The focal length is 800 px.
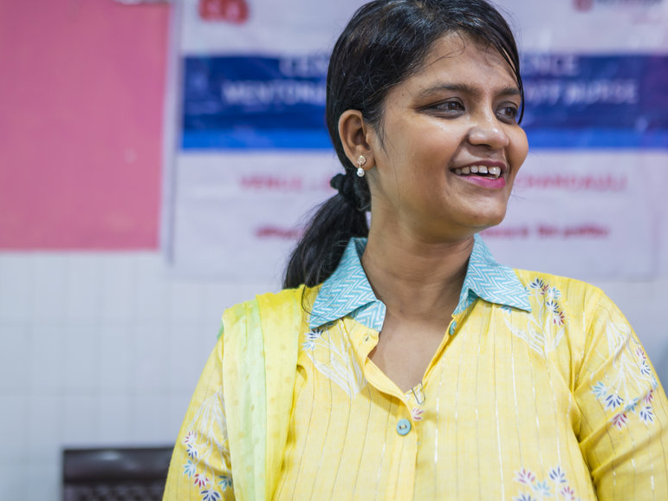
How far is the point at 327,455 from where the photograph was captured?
3.42ft

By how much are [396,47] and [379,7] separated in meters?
0.10

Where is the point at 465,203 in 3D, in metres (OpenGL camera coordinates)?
(0.18, 0.06, -1.07)

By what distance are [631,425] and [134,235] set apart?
7.27 feet

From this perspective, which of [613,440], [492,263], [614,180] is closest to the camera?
[613,440]

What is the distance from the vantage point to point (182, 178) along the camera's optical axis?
9.48 feet

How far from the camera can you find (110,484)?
252 cm

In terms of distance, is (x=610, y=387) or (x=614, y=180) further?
(x=614, y=180)

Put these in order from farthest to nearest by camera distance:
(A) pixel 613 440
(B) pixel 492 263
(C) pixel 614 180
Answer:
(C) pixel 614 180
(B) pixel 492 263
(A) pixel 613 440

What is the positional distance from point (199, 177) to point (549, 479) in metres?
2.11

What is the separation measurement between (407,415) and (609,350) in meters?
0.28

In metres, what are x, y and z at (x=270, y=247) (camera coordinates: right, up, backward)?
(-0.22, 0.01, -2.87)

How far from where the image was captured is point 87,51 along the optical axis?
9.72 ft

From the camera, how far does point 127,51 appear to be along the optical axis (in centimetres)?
296

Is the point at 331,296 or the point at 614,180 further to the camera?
the point at 614,180

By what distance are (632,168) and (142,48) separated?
181 centimetres

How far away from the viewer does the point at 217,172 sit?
9.47ft

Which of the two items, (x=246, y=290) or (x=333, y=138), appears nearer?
(x=333, y=138)

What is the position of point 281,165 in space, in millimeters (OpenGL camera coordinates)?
(-184, 305, -2867)

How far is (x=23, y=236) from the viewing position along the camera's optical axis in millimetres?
2952

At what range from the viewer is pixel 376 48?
1.13 meters

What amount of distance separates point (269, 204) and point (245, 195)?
0.09 meters

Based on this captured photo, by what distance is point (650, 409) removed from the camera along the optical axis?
1.02m
